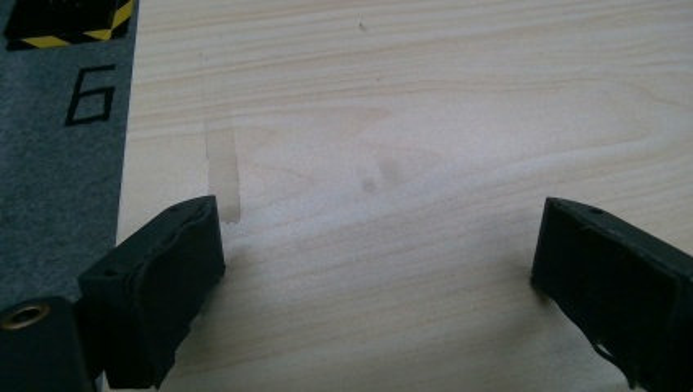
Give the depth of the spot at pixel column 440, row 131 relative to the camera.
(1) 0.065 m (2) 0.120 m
2
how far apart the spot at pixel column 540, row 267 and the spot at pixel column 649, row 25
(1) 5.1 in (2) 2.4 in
1
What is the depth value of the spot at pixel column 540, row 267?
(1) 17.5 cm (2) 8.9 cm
2
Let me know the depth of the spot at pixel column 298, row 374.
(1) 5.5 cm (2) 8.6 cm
2
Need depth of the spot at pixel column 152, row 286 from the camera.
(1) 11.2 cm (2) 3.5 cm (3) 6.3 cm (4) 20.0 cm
3
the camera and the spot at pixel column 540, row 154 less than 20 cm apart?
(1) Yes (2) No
1
